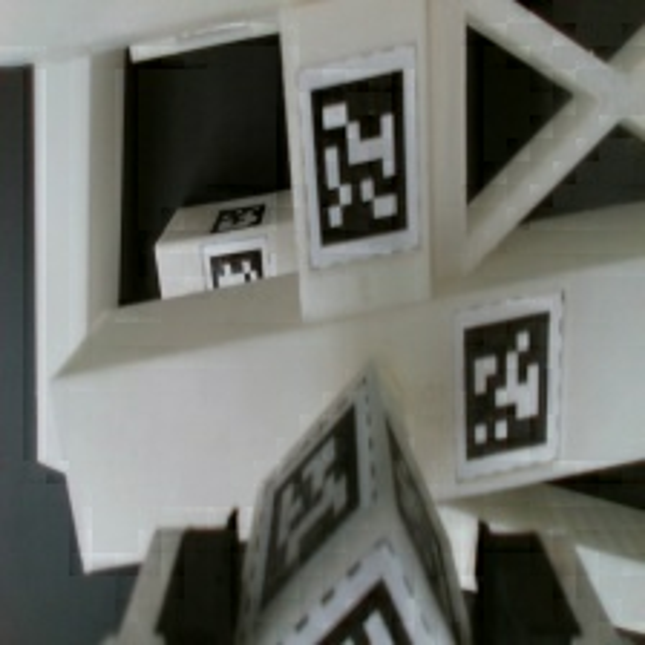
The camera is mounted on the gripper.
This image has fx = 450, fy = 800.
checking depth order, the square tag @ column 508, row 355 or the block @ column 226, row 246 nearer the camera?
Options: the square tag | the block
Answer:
the square tag
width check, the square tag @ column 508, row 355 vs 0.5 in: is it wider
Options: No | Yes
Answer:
Yes
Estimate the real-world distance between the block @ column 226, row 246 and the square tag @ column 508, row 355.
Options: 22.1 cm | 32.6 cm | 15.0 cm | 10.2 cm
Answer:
10.2 cm
